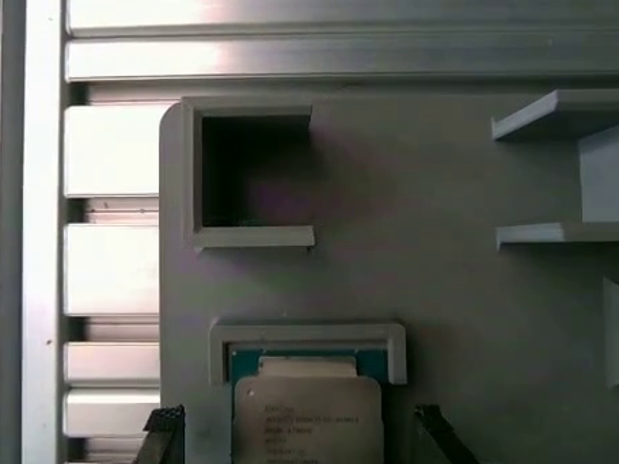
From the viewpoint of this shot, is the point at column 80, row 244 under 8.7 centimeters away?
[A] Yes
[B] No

[B]

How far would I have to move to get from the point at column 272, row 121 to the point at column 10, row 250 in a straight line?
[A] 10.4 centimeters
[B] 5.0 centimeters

[A]

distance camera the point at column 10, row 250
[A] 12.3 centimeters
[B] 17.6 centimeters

[B]

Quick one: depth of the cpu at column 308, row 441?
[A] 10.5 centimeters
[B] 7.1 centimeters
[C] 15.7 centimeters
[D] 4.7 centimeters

[C]

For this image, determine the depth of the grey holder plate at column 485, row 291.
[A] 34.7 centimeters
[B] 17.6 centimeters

[B]

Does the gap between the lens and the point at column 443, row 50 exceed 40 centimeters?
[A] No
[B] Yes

[A]

